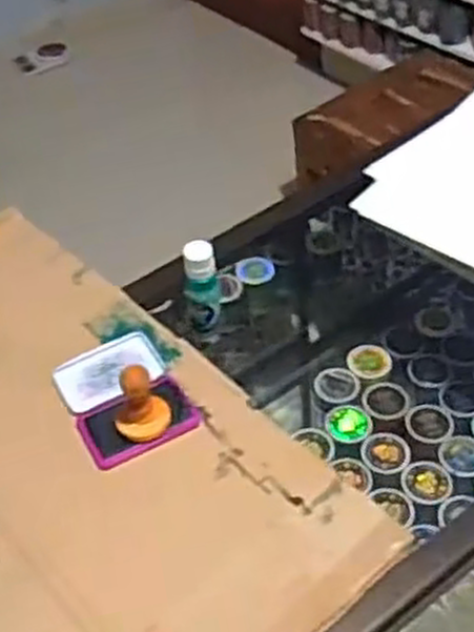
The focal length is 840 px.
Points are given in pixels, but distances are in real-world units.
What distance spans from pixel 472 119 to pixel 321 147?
3.338 ft

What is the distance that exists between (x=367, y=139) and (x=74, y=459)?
1370 millimetres

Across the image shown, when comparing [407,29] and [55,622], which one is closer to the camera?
[55,622]

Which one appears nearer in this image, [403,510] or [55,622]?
[55,622]

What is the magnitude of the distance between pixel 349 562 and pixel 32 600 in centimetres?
25.2

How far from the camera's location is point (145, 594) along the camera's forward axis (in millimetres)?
667

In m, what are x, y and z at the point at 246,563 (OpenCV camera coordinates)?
(0.007, 0.196, 0.680)

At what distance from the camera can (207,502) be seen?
0.720 meters

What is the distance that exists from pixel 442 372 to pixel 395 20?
162.9 cm

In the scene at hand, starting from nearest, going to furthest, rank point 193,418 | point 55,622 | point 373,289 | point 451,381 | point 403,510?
point 55,622 → point 193,418 → point 403,510 → point 451,381 → point 373,289

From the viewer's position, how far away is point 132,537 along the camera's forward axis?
0.702m

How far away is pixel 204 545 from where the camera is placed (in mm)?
694

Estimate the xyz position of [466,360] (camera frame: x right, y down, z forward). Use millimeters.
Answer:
(296, 57, 1107)

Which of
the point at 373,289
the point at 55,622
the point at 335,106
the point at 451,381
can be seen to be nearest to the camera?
the point at 55,622

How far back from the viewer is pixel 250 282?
1260 mm

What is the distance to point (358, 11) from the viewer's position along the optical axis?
2531 mm

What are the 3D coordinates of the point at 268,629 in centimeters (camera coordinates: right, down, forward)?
(2.3, 23.5, 64.4)

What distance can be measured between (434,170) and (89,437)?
0.512 metres

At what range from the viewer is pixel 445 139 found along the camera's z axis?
1010 millimetres

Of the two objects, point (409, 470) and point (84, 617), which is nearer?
point (84, 617)

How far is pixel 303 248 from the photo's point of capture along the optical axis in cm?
127.1

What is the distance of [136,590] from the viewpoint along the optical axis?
0.670 m

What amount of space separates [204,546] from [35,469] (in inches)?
6.89
